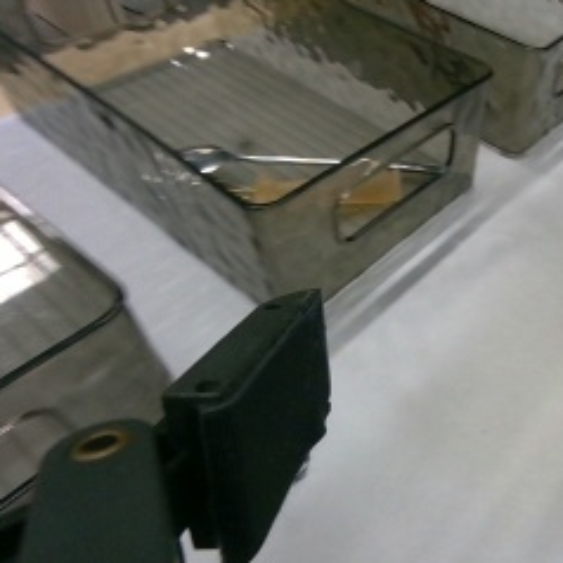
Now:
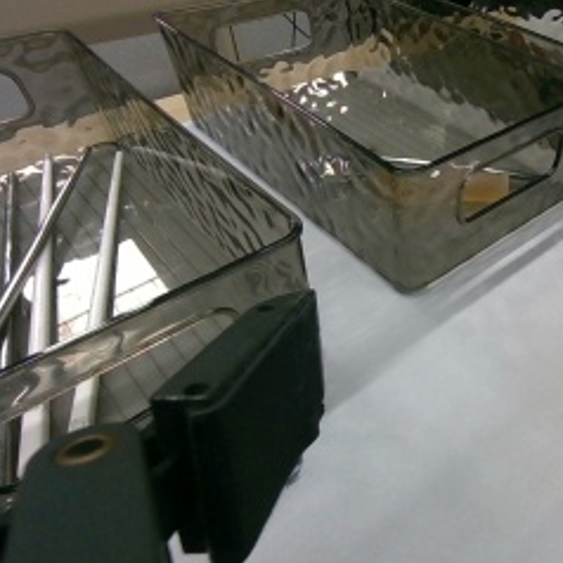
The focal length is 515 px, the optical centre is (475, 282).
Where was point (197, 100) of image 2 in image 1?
[14, 89]
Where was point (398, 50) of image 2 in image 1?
[271, 17]
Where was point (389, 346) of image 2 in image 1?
hidden
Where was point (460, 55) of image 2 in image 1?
[339, 28]
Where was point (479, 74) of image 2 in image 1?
[362, 51]
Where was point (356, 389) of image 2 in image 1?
hidden
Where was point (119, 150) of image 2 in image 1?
out of view
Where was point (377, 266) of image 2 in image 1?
[253, 294]
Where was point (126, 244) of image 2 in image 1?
out of view
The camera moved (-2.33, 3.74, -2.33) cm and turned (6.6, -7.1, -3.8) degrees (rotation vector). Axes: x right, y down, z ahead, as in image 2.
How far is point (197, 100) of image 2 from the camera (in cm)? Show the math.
Same point in image 1: (14, 89)
Lens distortion: small
With the camera's turn undone = (14, 89) rotated by (-6.6, 7.1, 3.8) degrees = (141, 144)
Parallax in x = 141 - 197 = -56 px
Pixels from centre = 141 - 475 = -334 px
Depth = (focal length * move right - pixels from centre * move ahead) / parallax = (515 * (-2.33) - (-334) * (-2.33)) / (-56) = (-1199.95 - 778.22) / (-56) = -1978.17 / (-56) = 35.3 cm
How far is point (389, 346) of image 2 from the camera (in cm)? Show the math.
Same point in image 1: hidden, so can't triangulate
Estimated depth ~ 24.9 cm
